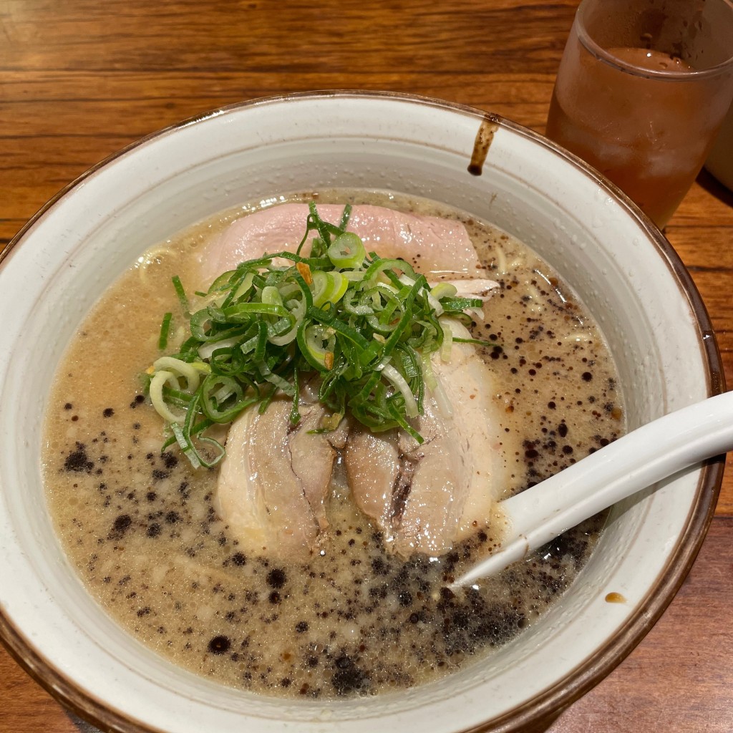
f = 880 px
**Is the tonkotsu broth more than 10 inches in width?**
nope

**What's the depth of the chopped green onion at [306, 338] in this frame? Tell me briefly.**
Approximately 9.3 inches.

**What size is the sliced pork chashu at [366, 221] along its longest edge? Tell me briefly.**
That's around 3.2 inches.

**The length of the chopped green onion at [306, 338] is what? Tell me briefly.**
Estimated 3.7 inches.

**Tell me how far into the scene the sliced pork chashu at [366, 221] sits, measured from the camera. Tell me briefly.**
About 11.1 inches from the camera.

